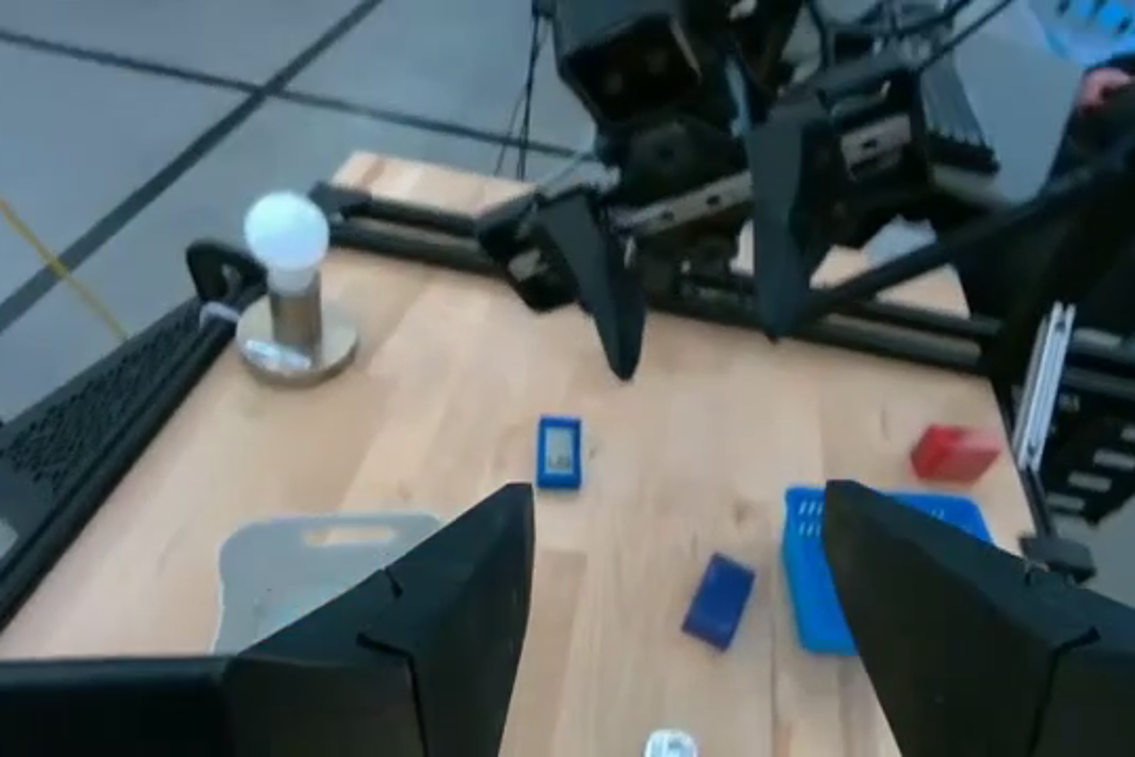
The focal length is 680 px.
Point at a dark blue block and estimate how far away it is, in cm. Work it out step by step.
Position in the image: (726, 581)
Edges: (703, 639), (737, 562)
Size in the image = √((737 − 703)² + (639 − 562)²) = 84 px
Actual size ≈ 6.1 cm
Distance = focal length × actual size ÷ size in the image = 680 × 6.1 ÷ 84 = 49.4 cm
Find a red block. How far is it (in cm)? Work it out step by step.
Position in the image: (955, 453)
Edges: (916, 449), (995, 459)
Size in the image = √((995 − 916)² + (459 − 449)²) = 80 px
Actual size ≈ 6.5 cm
Distance = focal length × actual size ÷ size in the image = 680 × 6.5 ÷ 80 = 55.2 cm
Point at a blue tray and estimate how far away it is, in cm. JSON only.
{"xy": [820, 619], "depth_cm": 47.4}
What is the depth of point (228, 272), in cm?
64.1
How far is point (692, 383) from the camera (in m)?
0.642
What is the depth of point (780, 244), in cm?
22.9
